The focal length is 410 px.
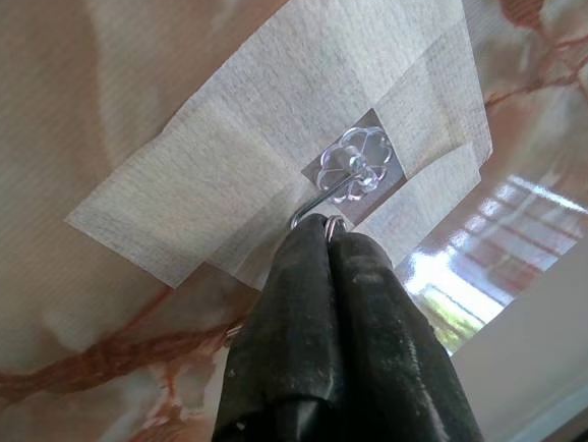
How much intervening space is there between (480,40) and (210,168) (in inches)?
3.29

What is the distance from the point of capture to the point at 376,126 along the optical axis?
11.1 centimetres

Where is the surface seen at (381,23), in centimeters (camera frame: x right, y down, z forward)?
(2.0, -4.5, 9.4)

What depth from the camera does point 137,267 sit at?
98 millimetres

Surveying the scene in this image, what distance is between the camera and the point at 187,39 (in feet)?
0.254

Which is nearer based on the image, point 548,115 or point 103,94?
point 103,94

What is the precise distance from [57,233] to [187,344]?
5.6 centimetres

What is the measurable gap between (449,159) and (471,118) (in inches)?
0.56

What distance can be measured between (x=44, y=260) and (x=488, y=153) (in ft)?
0.462

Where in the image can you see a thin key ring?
(329,221)

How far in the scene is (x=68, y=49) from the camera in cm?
6.9

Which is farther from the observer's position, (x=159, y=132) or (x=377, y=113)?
(x=377, y=113)

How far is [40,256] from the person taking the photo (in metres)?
0.085

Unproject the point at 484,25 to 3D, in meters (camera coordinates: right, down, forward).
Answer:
(0.052, -0.053, 0.112)

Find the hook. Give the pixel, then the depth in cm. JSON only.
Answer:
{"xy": [310, 207], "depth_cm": 11.5}

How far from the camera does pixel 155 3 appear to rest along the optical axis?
7.2 cm

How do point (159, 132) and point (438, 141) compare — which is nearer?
point (159, 132)

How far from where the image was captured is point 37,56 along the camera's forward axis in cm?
6.8

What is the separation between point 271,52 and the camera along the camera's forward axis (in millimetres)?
86
